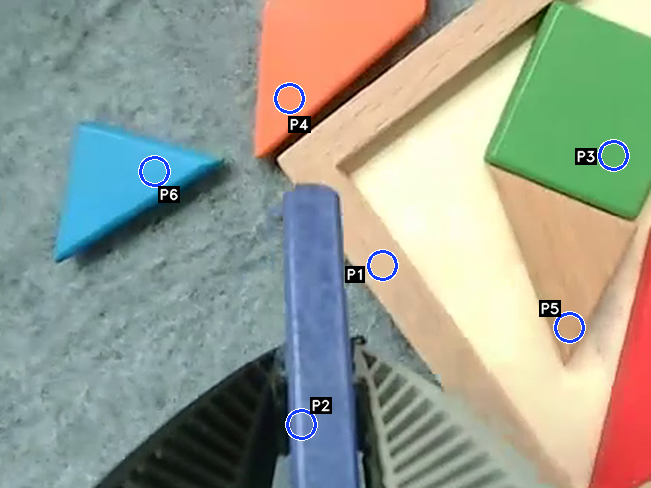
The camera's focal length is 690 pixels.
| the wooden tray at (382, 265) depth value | 0.16 m. |
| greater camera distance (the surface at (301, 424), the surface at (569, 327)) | The surface at (569, 327). |
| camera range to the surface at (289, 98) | 0.15 m. |
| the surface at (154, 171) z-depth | 0.16 m. |
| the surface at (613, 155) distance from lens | 0.15 m. |
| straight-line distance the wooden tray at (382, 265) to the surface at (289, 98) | 0.04 m. |
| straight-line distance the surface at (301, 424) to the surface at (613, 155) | 0.09 m. |
